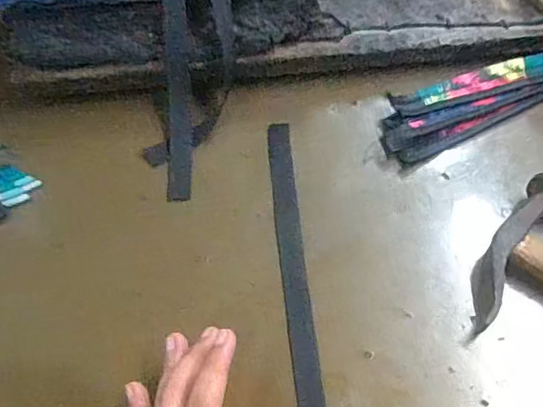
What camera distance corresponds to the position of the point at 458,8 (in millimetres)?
455

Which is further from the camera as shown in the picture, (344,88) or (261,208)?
(344,88)

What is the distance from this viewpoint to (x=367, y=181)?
395 millimetres

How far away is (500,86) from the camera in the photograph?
0.429 m

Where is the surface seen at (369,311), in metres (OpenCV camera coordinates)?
(0.066, 0.073, 0.336)

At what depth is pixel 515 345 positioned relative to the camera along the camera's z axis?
318 mm

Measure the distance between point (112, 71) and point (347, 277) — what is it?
0.241 meters

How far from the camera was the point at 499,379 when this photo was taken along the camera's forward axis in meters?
0.306

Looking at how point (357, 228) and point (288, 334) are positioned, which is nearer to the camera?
point (288, 334)

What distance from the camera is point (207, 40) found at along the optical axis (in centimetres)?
42.4

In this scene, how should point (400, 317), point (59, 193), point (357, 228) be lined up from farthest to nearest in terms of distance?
1. point (59, 193)
2. point (357, 228)
3. point (400, 317)

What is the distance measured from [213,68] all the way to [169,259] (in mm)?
153

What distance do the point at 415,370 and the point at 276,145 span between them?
0.203 metres

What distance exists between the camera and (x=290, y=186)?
0.394 m

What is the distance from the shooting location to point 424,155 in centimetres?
40.4

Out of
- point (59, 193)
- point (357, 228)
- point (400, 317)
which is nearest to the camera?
point (400, 317)

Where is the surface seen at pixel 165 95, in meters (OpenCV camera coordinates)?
(-0.079, -0.080, 0.427)

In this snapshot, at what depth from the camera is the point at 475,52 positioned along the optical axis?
43.4cm

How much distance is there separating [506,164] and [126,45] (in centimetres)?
30.7

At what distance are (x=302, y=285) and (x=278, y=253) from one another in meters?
0.031

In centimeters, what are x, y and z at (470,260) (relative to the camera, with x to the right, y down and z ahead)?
(14.2, 4.1, 35.5)

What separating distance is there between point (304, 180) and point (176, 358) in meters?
0.167

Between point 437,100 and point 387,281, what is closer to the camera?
point 387,281
